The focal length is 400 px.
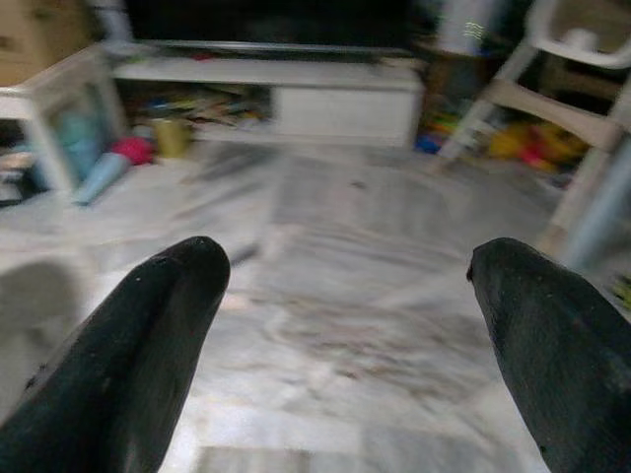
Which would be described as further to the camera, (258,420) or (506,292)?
(258,420)

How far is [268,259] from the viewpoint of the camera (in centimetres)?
114.2

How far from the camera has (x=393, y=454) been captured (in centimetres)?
77.6

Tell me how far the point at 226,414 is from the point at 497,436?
0.56 meters

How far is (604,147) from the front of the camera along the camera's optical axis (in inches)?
43.82

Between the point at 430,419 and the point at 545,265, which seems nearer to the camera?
the point at 545,265

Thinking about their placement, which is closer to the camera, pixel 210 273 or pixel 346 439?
pixel 210 273

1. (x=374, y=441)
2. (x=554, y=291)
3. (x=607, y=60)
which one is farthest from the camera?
(x=607, y=60)

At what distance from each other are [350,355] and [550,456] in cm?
88.1

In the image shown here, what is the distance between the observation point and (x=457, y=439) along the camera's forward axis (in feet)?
2.62

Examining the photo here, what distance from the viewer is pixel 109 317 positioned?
0.214ft

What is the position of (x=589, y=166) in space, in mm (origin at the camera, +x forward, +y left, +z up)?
(1169, -810, 199)

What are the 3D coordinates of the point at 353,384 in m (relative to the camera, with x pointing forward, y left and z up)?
(0.868, -0.083, -0.332)

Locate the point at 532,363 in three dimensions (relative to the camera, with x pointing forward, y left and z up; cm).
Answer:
(7.5, -4.1, -2.5)

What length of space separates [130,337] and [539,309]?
71 mm

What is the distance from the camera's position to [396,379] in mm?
878

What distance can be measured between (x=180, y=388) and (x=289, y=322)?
0.92 m

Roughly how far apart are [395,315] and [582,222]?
57.9 centimetres

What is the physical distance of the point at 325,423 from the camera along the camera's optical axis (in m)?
0.81

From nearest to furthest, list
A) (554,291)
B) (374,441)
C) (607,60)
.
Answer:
(554,291) → (374,441) → (607,60)

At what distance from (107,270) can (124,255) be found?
64 millimetres

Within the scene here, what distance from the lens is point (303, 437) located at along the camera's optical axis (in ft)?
2.60

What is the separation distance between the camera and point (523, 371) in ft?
0.26
